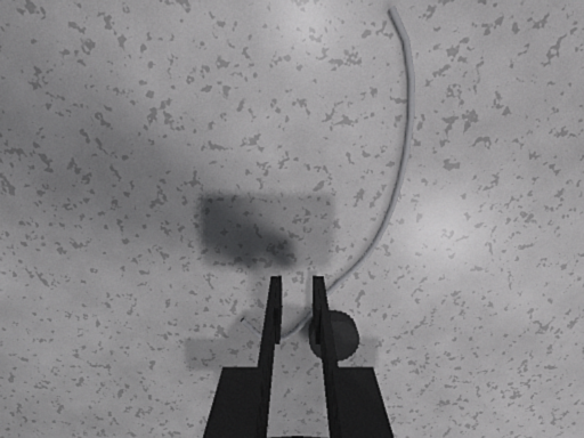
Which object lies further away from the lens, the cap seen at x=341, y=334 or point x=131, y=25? The cap seen at x=341, y=334
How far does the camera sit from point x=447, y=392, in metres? 0.231 metres
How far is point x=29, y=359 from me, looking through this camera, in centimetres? 21.5 centimetres
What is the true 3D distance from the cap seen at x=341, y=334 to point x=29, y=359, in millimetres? 216 millimetres
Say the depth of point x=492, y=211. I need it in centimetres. 18.5 centimetres
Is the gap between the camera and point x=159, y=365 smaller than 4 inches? Nope
